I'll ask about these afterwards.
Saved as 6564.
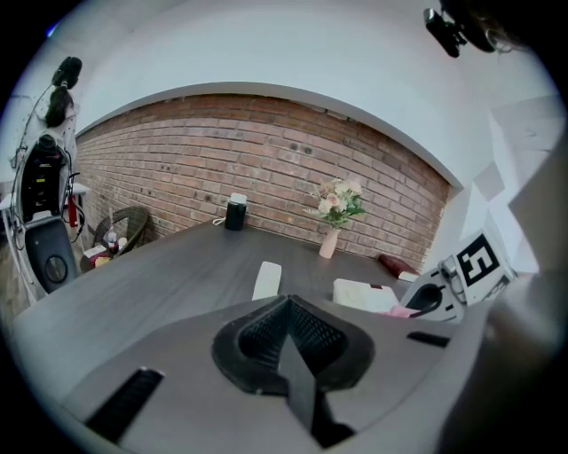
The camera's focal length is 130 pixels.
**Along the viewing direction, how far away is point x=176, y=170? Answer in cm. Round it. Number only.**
63

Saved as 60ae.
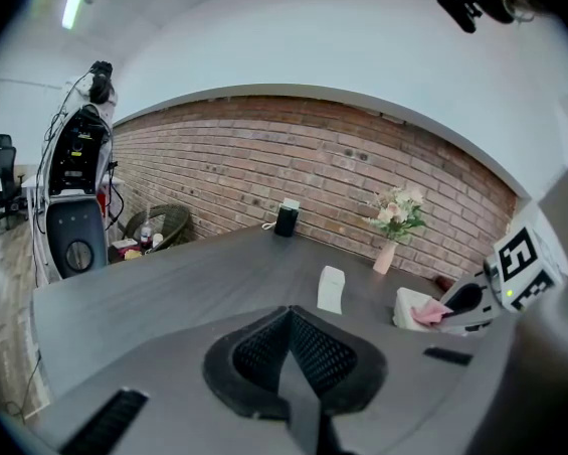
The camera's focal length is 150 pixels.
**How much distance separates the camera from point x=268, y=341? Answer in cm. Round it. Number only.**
8

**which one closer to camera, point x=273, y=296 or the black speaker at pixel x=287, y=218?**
point x=273, y=296

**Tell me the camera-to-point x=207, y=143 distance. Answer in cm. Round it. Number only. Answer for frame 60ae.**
85

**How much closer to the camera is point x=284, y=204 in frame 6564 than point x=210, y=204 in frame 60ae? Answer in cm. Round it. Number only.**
23

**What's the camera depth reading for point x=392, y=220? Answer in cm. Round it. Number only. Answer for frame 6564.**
65

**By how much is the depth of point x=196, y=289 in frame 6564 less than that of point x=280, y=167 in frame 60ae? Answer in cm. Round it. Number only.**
52

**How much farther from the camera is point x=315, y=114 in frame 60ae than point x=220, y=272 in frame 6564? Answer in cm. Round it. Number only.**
36

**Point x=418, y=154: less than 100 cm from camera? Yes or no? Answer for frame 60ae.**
Yes

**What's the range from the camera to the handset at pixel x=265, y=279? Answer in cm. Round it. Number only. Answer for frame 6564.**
26

